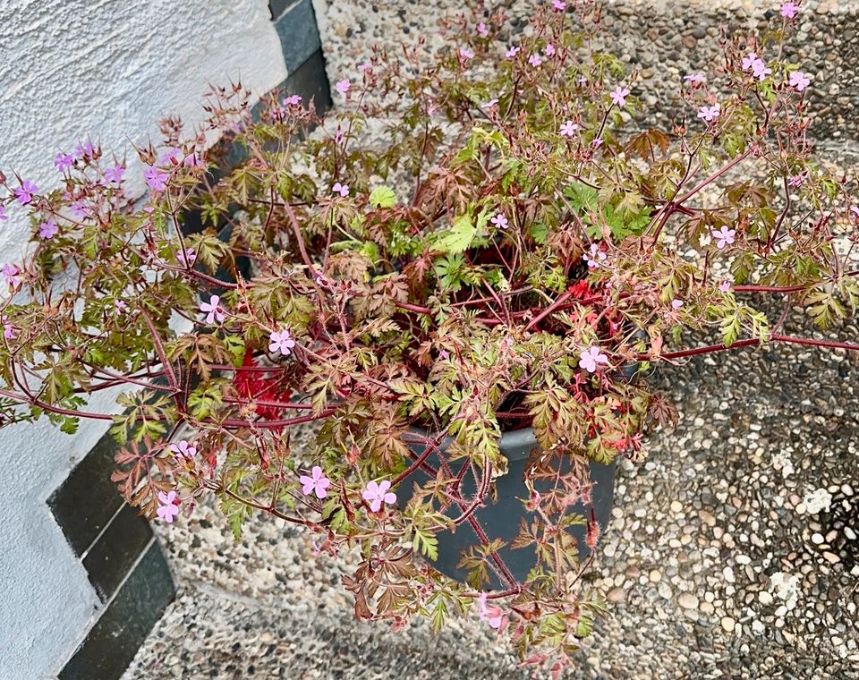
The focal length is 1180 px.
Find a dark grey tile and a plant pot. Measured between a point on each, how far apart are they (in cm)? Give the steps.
Dark grey tile: pixel (88, 497), depth ≈ 112.3 cm
Plant pot: pixel (511, 508), depth ≈ 102.8 cm
Gap in the image plane ≈ 39.6 cm
Depth gap = 112.3 − 102.8 = 9.5 cm
Straight-line distance = √(gap in the image plane² + depth gap²) = √(39.6² + 9.5²) = 40.7 cm
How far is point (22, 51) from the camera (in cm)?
103.5
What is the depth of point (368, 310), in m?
0.975
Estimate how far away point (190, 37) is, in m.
1.244
